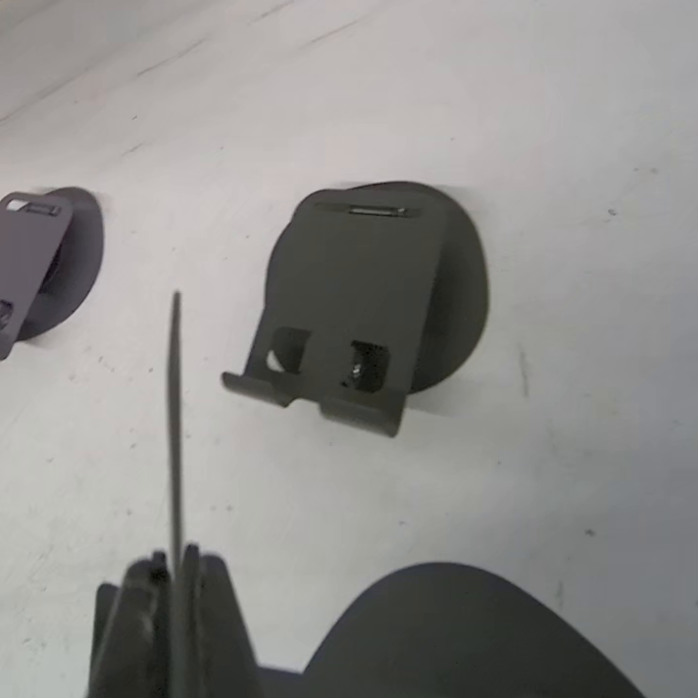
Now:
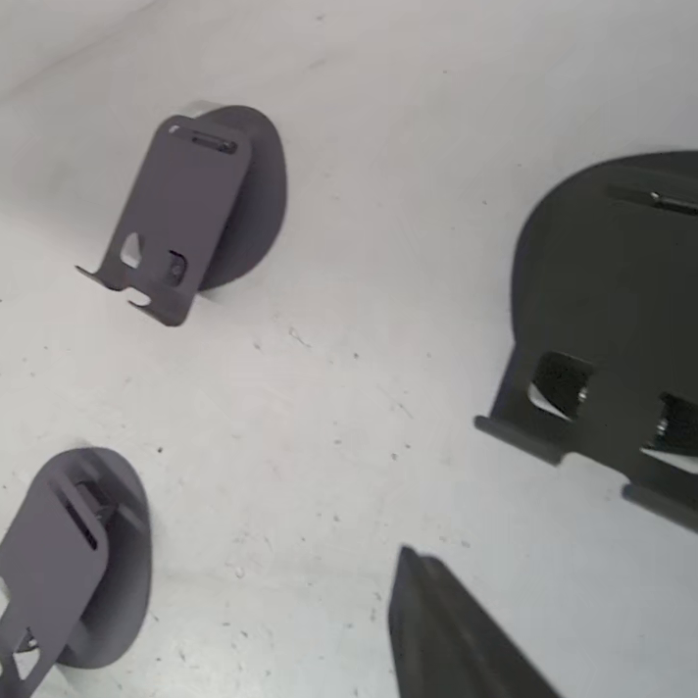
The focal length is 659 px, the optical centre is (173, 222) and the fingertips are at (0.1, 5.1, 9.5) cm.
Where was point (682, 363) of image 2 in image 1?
[363, 316]
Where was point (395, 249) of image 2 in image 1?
[183, 280]
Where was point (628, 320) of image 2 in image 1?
[331, 292]
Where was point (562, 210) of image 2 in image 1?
[291, 223]
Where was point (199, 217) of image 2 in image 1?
[25, 269]
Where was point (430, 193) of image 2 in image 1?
[210, 234]
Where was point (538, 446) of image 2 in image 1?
[271, 394]
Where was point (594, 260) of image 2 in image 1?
[312, 255]
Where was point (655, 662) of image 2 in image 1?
[364, 566]
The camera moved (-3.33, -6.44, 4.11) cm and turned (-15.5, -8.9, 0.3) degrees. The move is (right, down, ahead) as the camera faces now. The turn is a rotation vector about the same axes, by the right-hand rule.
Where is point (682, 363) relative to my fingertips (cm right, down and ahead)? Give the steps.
In image 1: (363, 316)
Lens distortion: small
Corrected for the turn = (363, 316) rotated by (15.5, 8.9, -0.3) degrees = (480, 135)
Parallax in y = 135 - 363 = -228 px
Pixels from centre = 135 - 222 = -87 px
Depth = (focal length * move down - pixels from centre * move ahead) / parallax = (659 * (-6.44) - (-87) * 4.11) / (-228) = (-4243.96 - (-357.57)) / (-228) = -3886.39 / (-228) = 17.0 cm
Right of the camera ≈ 13.2 cm
Down from the camera ≈ 3.4 cm
From the fingertips = (right, down, depth) - fingertips = (13.2, 3.4, 17.0) - (0.1, 5.1, 9.5) = (13.1, -1.7, 7.5) cm
Would closing now pinch that exact spot? no
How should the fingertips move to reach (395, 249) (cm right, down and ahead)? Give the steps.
In image 1: (183, 280)
Lens distortion: small
Corrected for the turn = (183, 280) rotated by (15.5, 8.9, -0.3) degrees = (288, 99)
Parallax in y = 99 - 249 = -150 px
Pixels from centre = 99 - 222 = -123 px
Depth = (focal length * move down - pixels from centre * move ahead) / parallax = (659 * (-6.44) - (-123) * 4.11) / (-150) = (-4243.96 - (-505.53)) / (-150) = -3738.43 / (-150) = 24.9 cm
Right of the camera = (x - centre x) * depth / focal length = (395 - 173) * 24.9 / 659 = 8.4 cm
Down from the camera = (y - centre y) * depth / focal length = (249 - 222) * 24.9 / 659 = 1.0 cm
From the fingertips = (right, down, depth) - fingertips = (8.4, 1.0, 24.9) - (0.1, 5.1, 9.5) = (8.3, -4.1, 15.4) cm
Would closing now pinch that exact spot? no
